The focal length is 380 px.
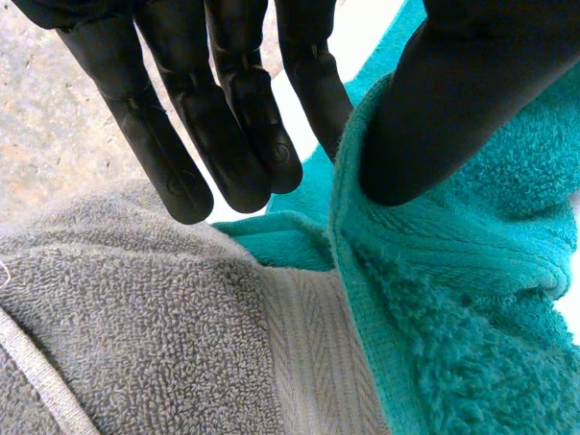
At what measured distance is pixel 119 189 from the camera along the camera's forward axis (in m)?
0.24

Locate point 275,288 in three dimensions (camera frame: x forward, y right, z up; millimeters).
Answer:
(153, -6, -29)

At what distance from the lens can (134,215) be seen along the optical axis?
0.699 feet

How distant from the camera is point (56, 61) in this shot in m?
0.52

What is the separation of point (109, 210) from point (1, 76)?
0.44 meters

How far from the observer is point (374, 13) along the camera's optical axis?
0.60 m

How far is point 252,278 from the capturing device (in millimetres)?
152

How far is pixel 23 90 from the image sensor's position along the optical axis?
1.672 ft

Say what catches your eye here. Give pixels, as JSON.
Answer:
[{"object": "grey towel", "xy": [126, 319]}]

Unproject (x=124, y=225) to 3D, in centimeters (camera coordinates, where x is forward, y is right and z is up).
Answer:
(20.2, -8.9, -0.4)

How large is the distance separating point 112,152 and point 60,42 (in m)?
0.16

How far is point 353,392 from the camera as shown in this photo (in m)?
0.14

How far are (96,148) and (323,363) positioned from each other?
54.8cm

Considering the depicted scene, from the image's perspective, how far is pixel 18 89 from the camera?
1.664ft
